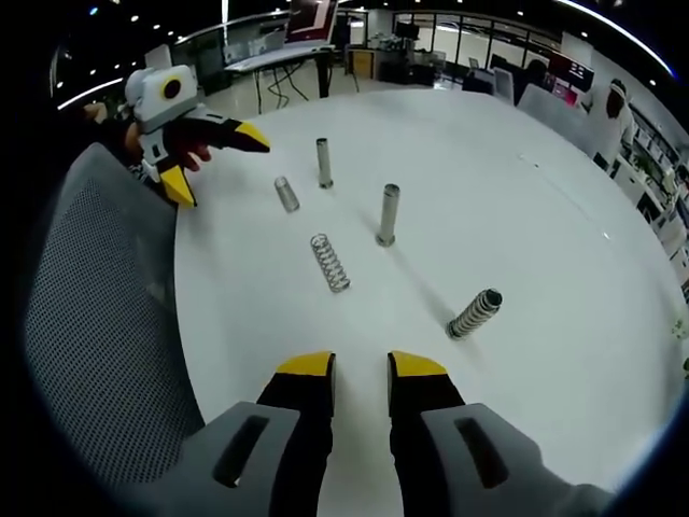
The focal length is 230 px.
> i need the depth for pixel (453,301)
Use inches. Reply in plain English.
The distance between the lens and pixel (453,301) is 6.6 in.
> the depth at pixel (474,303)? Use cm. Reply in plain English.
Seen from the camera, pixel (474,303) lies at a depth of 12.1 cm.
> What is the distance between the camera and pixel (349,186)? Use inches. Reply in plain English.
Measured from the camera, pixel (349,186) is 10.1 in away.
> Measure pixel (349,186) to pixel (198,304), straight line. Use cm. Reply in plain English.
The actual distance between pixel (349,186) and pixel (198,304) is close to 20.3 cm.
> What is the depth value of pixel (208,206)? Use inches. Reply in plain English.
The range from the camera to pixel (208,206) is 9.8 in.
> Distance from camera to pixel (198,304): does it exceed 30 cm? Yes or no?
no
